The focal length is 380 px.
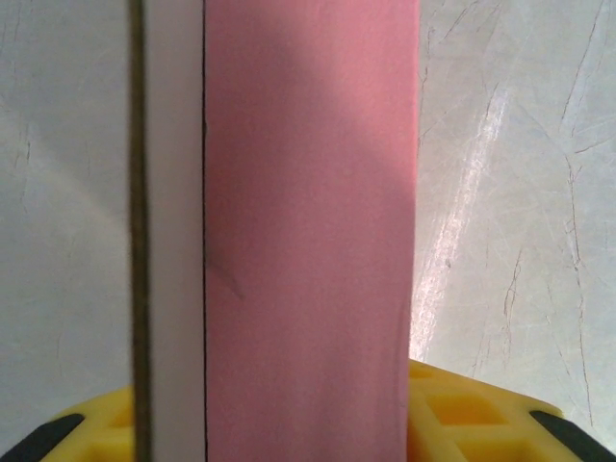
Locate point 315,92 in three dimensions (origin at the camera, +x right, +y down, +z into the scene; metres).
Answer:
(0.002, -0.020, 0.055)

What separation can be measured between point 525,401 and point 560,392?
164 mm

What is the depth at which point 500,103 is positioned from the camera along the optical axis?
0.184 m

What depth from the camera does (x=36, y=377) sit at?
17.4 cm

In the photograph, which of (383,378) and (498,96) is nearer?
(383,378)

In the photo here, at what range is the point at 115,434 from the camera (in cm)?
5.9

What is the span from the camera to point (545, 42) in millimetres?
184

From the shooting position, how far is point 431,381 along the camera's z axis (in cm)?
7.5

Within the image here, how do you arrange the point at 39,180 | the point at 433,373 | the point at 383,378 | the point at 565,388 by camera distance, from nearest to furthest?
the point at 383,378, the point at 433,373, the point at 39,180, the point at 565,388

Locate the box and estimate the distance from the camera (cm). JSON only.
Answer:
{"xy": [308, 221], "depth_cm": 5.5}

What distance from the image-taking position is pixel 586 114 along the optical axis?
0.187m

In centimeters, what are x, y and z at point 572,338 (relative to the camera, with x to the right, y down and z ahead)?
(13.8, 5.4, 19.1)

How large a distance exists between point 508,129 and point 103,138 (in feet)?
0.634

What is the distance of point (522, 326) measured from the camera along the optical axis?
0.620ft

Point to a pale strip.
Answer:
(173, 241)

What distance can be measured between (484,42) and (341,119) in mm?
169

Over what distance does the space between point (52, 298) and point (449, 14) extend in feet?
0.758

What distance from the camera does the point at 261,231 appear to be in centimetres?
5.4

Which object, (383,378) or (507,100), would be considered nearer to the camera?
(383,378)
